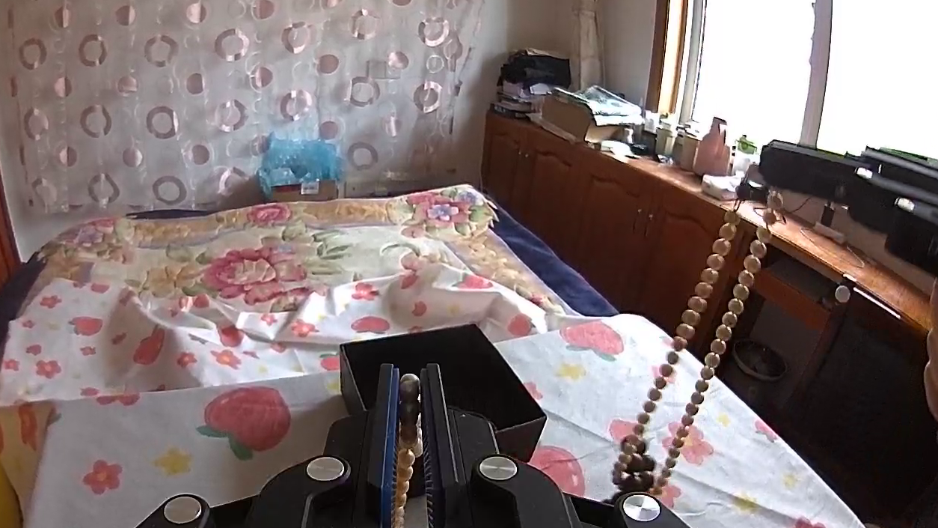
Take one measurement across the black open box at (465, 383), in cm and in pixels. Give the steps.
Actual size: about 16.5 cm
Edges: (342, 350), (538, 403)
Size in the image = sqrt((538 - 342)^2 + (403 - 350)^2) = 203 px
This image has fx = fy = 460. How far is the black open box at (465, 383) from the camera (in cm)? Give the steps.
Distance from the camera = focal length * actual size / size in the image = 460 * 16.5 / 203 = 37.4 cm
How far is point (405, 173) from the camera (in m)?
2.283
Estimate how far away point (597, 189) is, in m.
1.699
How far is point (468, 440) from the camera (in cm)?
8.8
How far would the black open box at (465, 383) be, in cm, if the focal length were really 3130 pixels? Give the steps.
Distance from the camera = focal length * actual size / size in the image = 3130 * 16.5 / 203 = 254.4 cm
